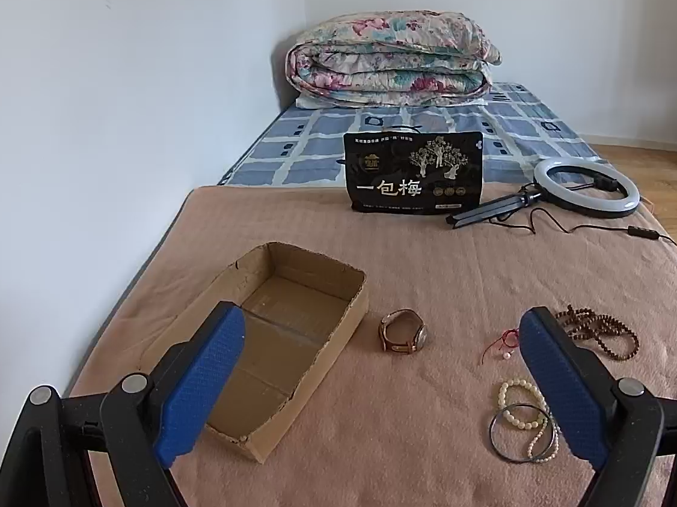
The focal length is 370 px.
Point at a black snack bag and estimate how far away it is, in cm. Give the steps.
Location: (395, 170)
Endpoints: (346, 172), (481, 172)
Apparent span = 481 − 346 = 135 px
True span ≈ 23.4 cm
Distance = focal length × true span / apparent span = 370 × 23.4 / 135 = 64.1 cm
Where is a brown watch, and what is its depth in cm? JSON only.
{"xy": [418, 338], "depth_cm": 41.1}
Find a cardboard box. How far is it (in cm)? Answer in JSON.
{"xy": [302, 300], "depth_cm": 48.1}
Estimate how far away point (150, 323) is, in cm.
43.5
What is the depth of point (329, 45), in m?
1.147
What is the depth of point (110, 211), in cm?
47.4
